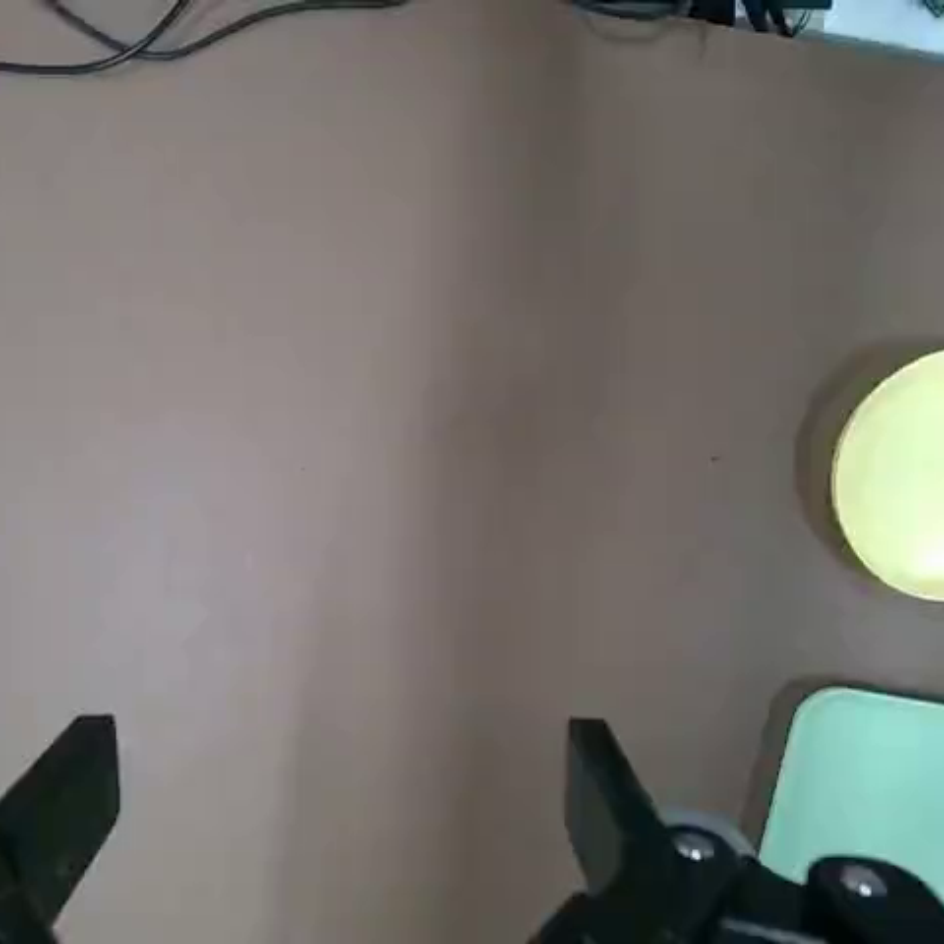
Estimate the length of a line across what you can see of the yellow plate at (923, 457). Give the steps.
Real size ≈ 17.6 cm
Opposite edges: (922, 358), (922, 596)
Size in the image = 596 - 358 = 238 px
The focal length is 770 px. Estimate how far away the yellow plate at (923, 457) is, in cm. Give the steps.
Depth = focal length × real size / size in the image = 770 × 17.6 / 238 = 56.9 cm
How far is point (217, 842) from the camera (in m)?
0.580
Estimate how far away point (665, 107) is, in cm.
53.7
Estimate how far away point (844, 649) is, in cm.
58.1
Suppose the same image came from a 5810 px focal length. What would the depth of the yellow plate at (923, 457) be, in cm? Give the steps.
Depth = focal length × real size / size in the image = 5810 × 17.6 / 238 = 429.6 cm
